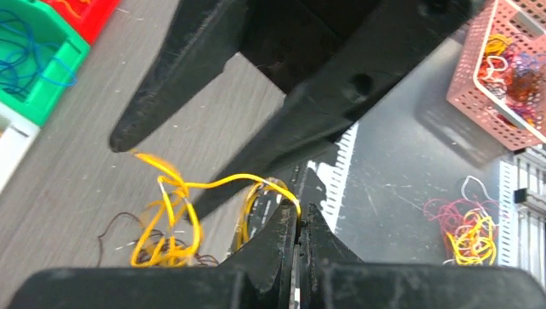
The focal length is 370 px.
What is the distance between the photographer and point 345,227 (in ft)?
1.799

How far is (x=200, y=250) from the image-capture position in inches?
18.58

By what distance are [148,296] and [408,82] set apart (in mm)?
739

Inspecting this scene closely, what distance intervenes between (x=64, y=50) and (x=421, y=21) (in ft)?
1.505

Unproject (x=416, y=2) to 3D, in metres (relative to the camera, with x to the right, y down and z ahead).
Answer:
(0.041, -0.043, 0.102)

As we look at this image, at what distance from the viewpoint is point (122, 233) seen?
1.475 feet

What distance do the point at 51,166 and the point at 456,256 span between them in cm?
60.3

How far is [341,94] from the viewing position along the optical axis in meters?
0.124

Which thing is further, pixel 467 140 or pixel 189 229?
pixel 467 140

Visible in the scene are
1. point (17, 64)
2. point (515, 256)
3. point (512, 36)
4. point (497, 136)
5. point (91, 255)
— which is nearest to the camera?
point (91, 255)

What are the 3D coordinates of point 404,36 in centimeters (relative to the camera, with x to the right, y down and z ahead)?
(4.0, -3.6, 10.8)

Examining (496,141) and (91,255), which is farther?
(496,141)

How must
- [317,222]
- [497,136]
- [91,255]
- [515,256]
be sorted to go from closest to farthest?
[317,222], [91,255], [515,256], [497,136]

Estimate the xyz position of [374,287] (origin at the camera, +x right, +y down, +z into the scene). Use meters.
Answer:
(0.009, 0.012, 0.032)

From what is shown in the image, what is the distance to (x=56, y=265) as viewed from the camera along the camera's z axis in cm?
41.6

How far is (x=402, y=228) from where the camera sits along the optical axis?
0.582 meters

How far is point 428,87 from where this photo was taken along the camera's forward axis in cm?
71.5

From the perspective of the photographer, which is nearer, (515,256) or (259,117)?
(259,117)

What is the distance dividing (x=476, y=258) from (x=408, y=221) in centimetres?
13.5

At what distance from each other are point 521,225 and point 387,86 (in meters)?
0.744

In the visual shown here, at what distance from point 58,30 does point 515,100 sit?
0.831 meters

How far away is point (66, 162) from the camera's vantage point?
45.5 centimetres

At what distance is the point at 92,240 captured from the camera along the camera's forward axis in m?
0.436
